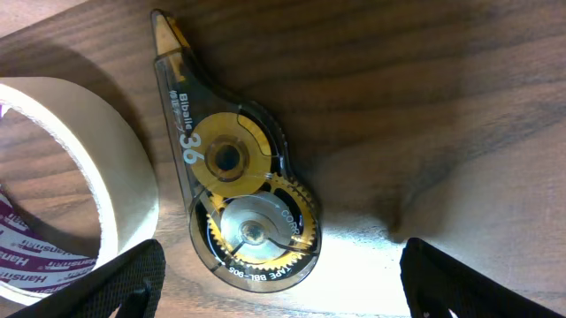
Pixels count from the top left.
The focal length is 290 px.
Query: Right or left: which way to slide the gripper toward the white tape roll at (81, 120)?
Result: left
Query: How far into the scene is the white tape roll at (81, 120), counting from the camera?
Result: approx. 0.095 m
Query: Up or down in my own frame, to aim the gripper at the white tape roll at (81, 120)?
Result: up
